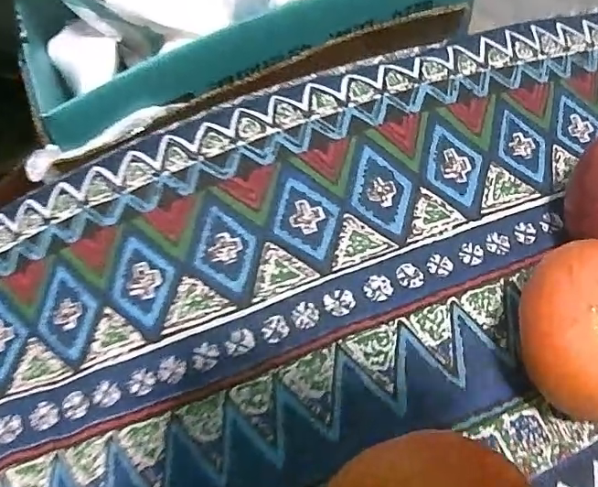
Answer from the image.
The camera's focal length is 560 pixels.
Give me the depth of pixel <387, 276>. I need it in cm. Format: JSON
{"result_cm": 22.7}

Compute the depth of pixel <374, 178> in camera coordinates. I need it in cm. Format: JSON
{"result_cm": 24.6}

How much more distant from the viewpoint is pixel <509, 71> than pixel <373, 433>, in cm? Format: JSON
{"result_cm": 6.9}

What is the distance between the camera and pixel <532, 189>, in cm? Format: JSON
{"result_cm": 24.3}

depth of pixel <451, 210>
I need it in cm. Format: JSON
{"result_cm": 24.1}

For this image, determine the depth of pixel <453, 165>. I need it in cm. Format: JSON
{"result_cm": 24.8}

